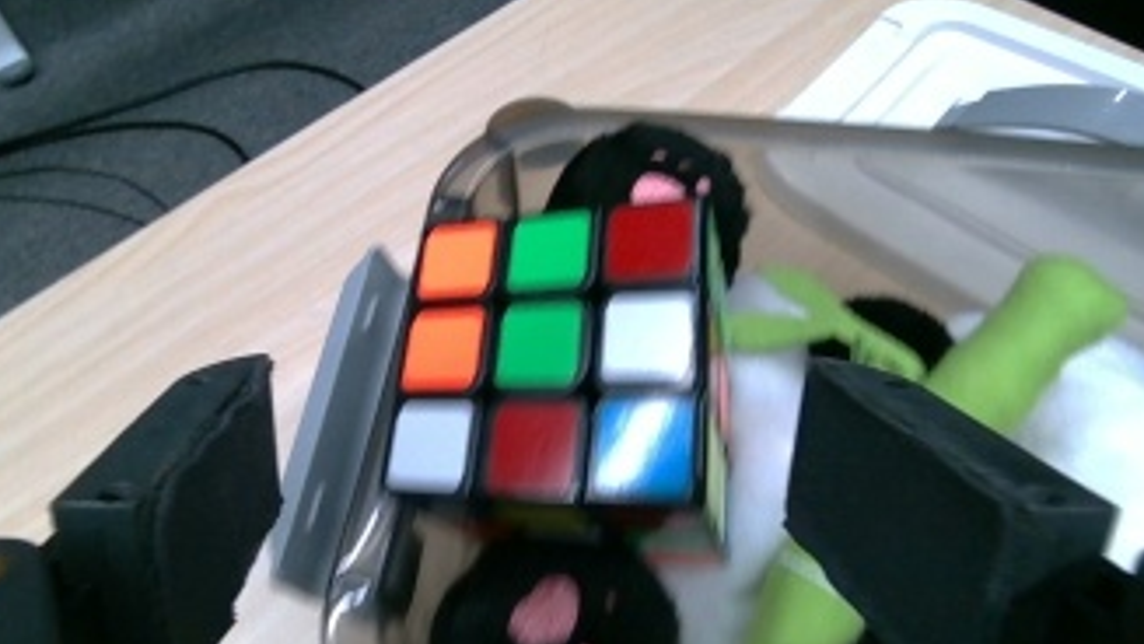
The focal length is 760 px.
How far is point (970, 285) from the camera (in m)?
0.311
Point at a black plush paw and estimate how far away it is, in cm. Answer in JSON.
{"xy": [551, 621], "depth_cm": 12.9}
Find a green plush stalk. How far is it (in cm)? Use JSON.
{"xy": [1016, 351], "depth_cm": 14.2}
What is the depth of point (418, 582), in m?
0.141
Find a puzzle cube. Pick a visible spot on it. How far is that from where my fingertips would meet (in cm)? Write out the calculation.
Where the fingertips would meet: pixel (533, 418), depth ~ 11.4 cm
Puzzle cube: pixel (561, 355), depth ~ 13.8 cm
Forward = object depth - fingertip depth = 13.8 - 11.4 = 2.4 cm
Right of the fingertips ~ 0.7 cm
Down from the fingertips ~ -1.0 cm
Straight-line distance = sqrt(forward**2 + right**2 + down**2) = sqrt(2.4**2 + 0.7**2 + (-1.0)**2) = 2.7 cm
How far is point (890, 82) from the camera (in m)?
0.368
